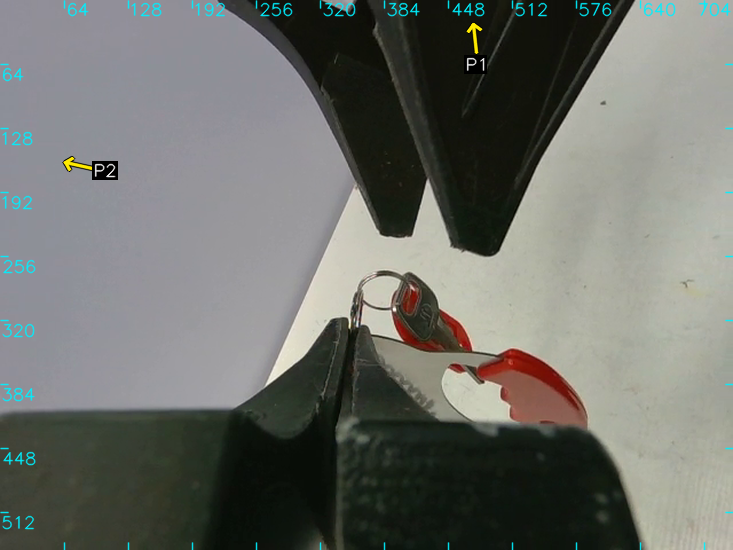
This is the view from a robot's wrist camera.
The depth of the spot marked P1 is 0.100 metres.
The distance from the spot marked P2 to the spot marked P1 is 0.663 metres.
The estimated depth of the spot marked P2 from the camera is 0.598 metres.
